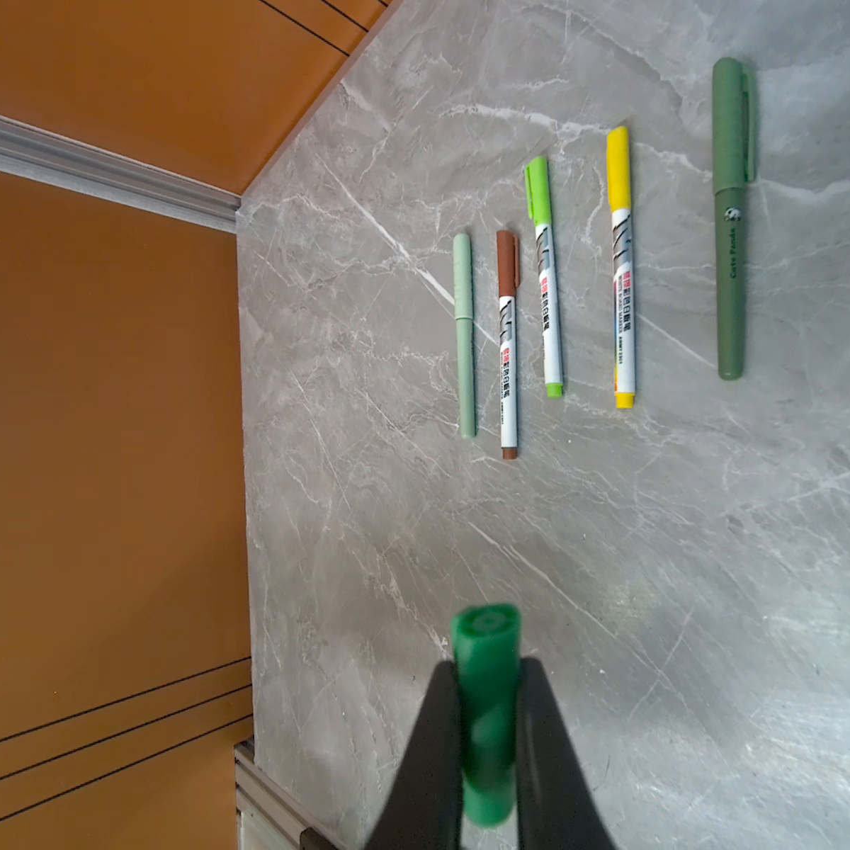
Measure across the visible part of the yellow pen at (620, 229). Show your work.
Actual span ≈ 14.3 cm
Edges: (617, 128), (627, 408)
Apparent span = sqrt((627 - 617)^2 + (408 - 128)^2) = 280 px
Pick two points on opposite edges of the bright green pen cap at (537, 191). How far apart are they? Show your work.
Actual span ≈ 3.9 cm
Edges: (535, 158), (540, 224)
Apparent span = sqrt((540 - 535)^2 + (224 - 158)^2) = 66 px
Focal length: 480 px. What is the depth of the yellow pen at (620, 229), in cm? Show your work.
Distance = focal length * actual span / apparent span = 480 * 14.3 / 280 = 24.5 cm
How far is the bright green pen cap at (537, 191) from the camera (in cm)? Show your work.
Distance = focal length * actual span / apparent span = 480 * 3.9 / 66 = 28.4 cm
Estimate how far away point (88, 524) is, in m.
0.58
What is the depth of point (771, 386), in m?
0.21
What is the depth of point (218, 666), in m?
0.65
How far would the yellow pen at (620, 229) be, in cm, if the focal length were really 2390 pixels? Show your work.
Distance = focal length * actual span / apparent span = 2390 * 14.3 / 280 = 122.1 cm
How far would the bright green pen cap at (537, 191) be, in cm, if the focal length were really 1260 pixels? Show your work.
Distance = focal length * actual span / apparent span = 1260 * 3.9 / 66 = 74.5 cm
